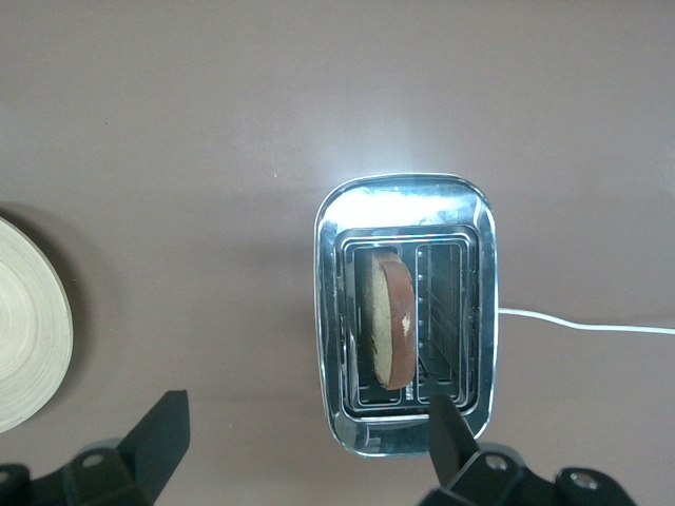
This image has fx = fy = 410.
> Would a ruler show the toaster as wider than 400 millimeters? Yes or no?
no
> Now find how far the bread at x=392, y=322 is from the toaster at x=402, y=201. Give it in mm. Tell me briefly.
Roughly 98 millimeters in a straight line.
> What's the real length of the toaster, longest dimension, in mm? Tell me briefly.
245 millimeters end to end.
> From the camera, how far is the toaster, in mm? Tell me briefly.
Maybe 328 millimeters.
